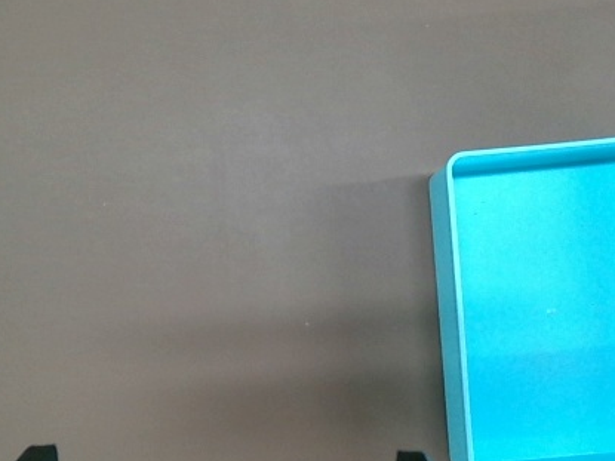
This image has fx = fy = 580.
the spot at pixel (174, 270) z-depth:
57.2 cm
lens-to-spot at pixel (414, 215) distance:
58.1 cm
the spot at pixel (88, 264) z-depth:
56.9 cm
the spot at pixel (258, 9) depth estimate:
57.5 cm
